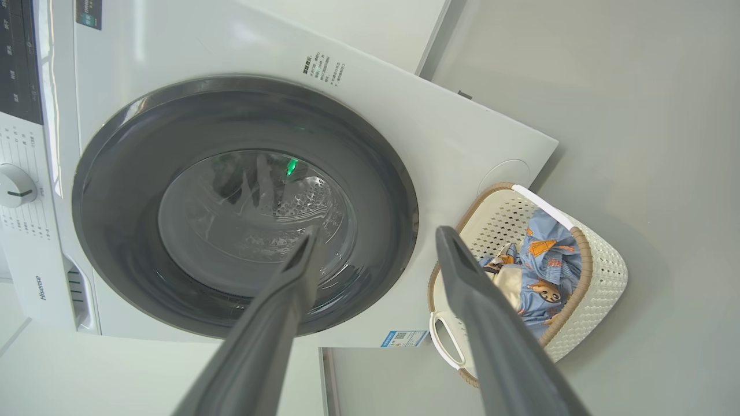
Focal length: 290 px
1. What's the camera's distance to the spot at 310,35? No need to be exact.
324 mm
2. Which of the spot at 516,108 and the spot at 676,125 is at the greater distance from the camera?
The spot at 516,108
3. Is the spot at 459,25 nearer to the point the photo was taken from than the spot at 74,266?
No
